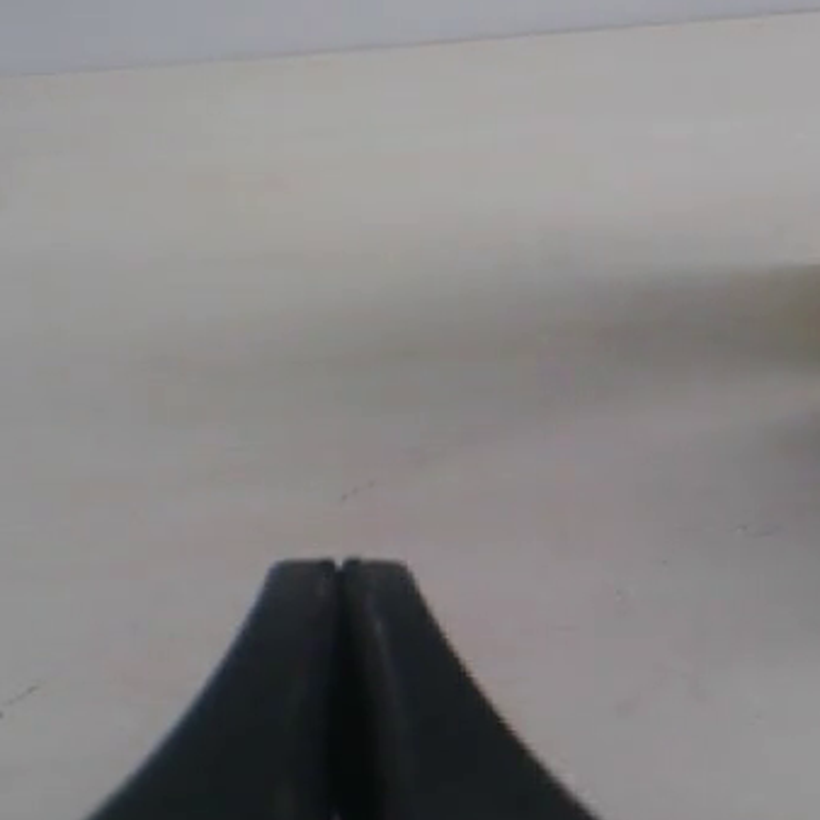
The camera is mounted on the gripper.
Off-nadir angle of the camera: 50°
